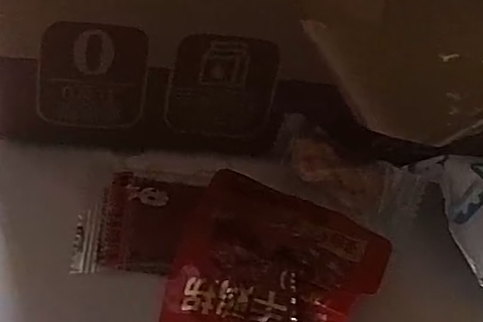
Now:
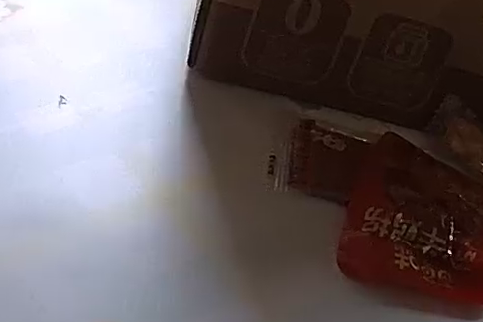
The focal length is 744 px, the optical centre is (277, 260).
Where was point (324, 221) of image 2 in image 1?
[141, 303]
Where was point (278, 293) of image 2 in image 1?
out of view
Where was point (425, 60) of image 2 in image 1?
[253, 78]
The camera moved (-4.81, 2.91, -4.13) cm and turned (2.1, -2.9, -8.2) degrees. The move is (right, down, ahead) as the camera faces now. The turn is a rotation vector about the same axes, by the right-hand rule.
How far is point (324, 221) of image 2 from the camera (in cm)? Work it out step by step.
Same point in image 1: (141, 303)
Lens distortion: small
Without the rotation = (141, 303) rotated by (-2.1, 2.9, 8.2) degrees = (173, 313)
Shift in x = 173 - 324 = -151 px
Pixels from centre = 173 - 277 = -104 px
Depth = (focal length × move right - pixels from centre × move ahead) / shift = (744 × (-4.81) - (-104) × (-4.13)) / (-151) = (-3578.64 - 429.52) / (-151) = -4008.16 / (-151) = 26.5 cm
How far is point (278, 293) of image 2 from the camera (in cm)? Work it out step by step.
Same point in image 1: out of view, so can't triangulate
Depth by eye ≈ 23.6 cm
